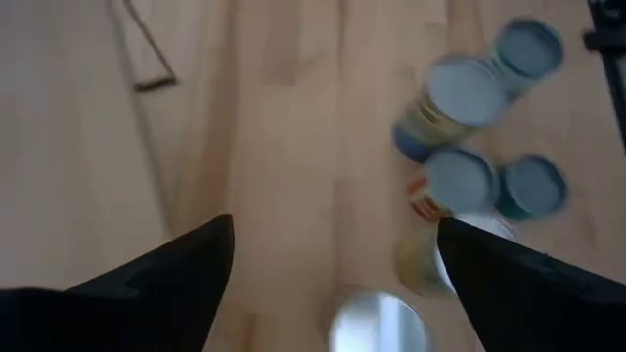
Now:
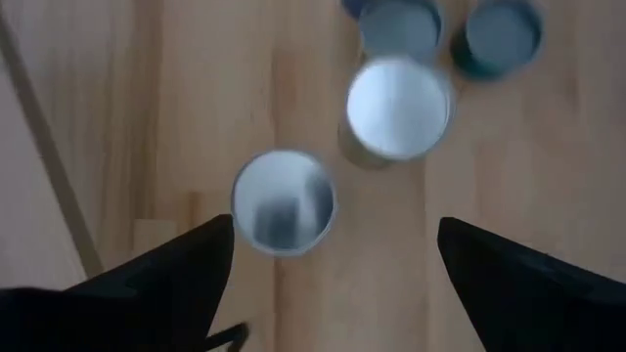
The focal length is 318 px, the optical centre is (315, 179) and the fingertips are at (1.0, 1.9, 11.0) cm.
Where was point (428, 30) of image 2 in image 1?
[484, 183]
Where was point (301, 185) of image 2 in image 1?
[395, 324]
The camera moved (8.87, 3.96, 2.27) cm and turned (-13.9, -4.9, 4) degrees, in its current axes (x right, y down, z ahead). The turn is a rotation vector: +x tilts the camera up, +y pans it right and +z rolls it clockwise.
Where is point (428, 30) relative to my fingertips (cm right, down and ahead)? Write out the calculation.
Same point in image 1: (484, 183)
Lens distortion: small
Corrected for the turn = (484, 183) rotated by (13.9, 4.9, -4) degrees = (524, 89)
Shift in x = 524 - 428 = 96 px
Pixels from centre = 524 - 315 = 209 px
Depth = (focal length * move right - pixels from centre * move ahead) / shift = (318 * 8.87 - 209 * 2.27) / 96 = (2820.66 - 474.43) / 96 = 2346.23 / 96 = 24.4 cm
Right of the camera: about 8.9 cm
Down from the camera: about -11.6 cm
From the fingertips = (right, down, depth) - fingertips = (8.9, -11.6, 24.4) - (1.0, 1.9, 11.0) = (7.9, -13.5, 13.4) cm
If I closed now, would that point be between the fingertips? no
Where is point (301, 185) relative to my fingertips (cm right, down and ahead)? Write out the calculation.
Same point in image 1: (395, 324)
Lens distortion: small
Corrected for the turn = (395, 324) rotated by (13.9, 4.9, -4) degrees = (425, 235)
Shift in x = 425 - 301 = 124 px
Pixels from centre = 425 - 315 = 110 px
Depth = (focal length * move right - pixels from centre * move ahead) / shift = (318 * 8.87 - 110 * 2.27) / 124 = (2820.66 - 249.7) / 124 = 2570.96 / 124 = 20.7 cm
Right of the camera = (x - centre x) * depth / focal length = (301 - 315) * 20.7 / 318 = -0.9 cm
Down from the camera = (y - centre y) * depth / focal length = (185 - 179) * 20.7 / 318 = 0.4 cm
From the fingertips = (right, down, depth) - fingertips = (-0.9, 0.4, 20.7) - (1.0, 1.9, 11.0) = (-1.9, -1.5, 9.7) cm
If I closed now, would that point be between the fingertips? no
